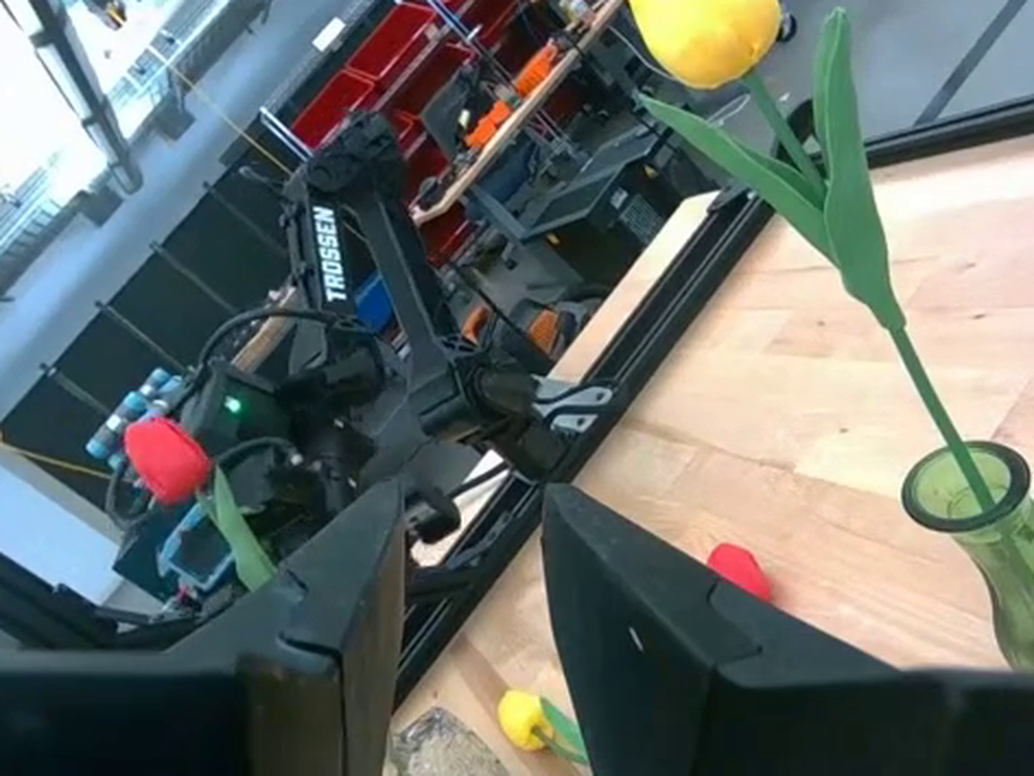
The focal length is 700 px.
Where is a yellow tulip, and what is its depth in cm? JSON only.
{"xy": [707, 29], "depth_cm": 21.1}
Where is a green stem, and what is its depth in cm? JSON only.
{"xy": [960, 451], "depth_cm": 23.3}
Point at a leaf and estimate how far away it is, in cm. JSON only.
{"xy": [853, 215], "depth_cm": 21.7}
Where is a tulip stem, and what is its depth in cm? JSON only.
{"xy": [750, 77], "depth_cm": 21.9}
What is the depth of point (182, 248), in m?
4.22
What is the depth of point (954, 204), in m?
0.50
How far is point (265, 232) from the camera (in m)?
4.28
